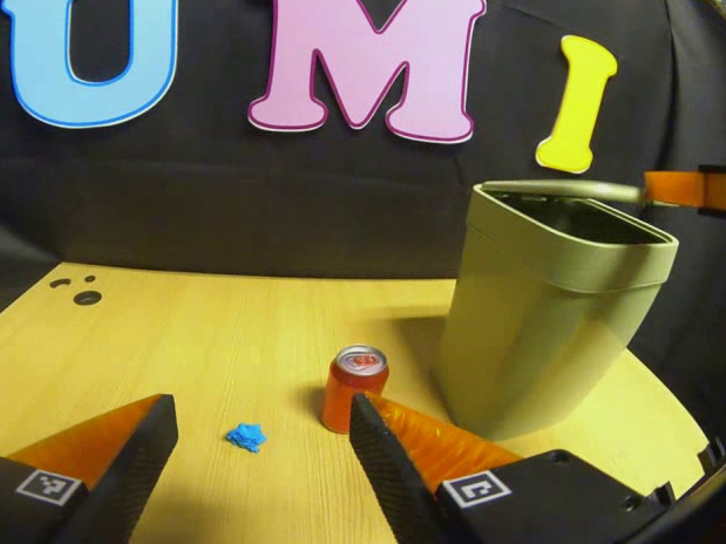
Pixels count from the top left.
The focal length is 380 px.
estimated depth of the spot at column 34, row 131: 15.2 in.
point-to-point distance the spot at column 368, row 439–the spot at column 170, row 469: 12.0 in.
distance from camera to the spot at column 170, row 469: 12.0 in.
the spot at column 368, row 439 distance to camera: 5.3 in.
depth at the spot at column 275, row 368: 19.3 in.
range to the spot at column 279, row 416: 16.3 in.
distant one of the spot at column 311, row 240, the spot at column 350, row 69: The spot at column 311, row 240.
the spot at column 279, row 416 ↔ the spot at column 34, row 131 distance: 24.4 in.
